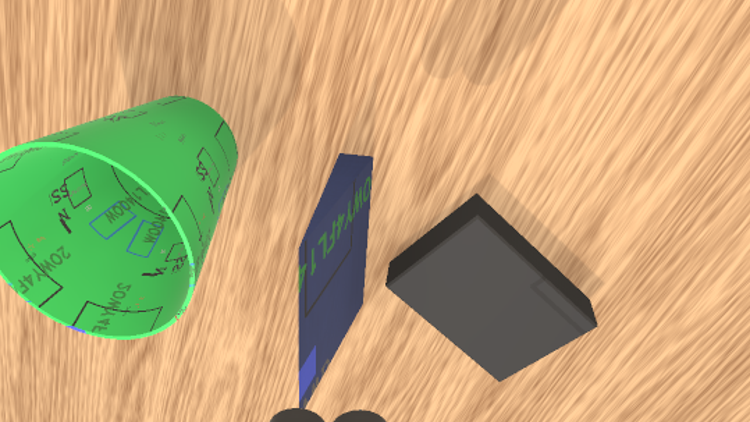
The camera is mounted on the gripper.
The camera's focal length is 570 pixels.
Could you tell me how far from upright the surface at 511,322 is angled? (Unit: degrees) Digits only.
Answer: 90
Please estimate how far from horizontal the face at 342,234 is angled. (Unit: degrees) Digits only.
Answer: 79
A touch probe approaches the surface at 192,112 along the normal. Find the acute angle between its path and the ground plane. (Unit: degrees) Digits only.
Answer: 10
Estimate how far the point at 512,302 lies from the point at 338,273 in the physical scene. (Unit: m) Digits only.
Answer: 0.061
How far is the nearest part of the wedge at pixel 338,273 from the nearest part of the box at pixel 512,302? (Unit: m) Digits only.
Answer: 0.009
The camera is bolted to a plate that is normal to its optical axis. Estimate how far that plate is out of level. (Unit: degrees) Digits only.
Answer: 30
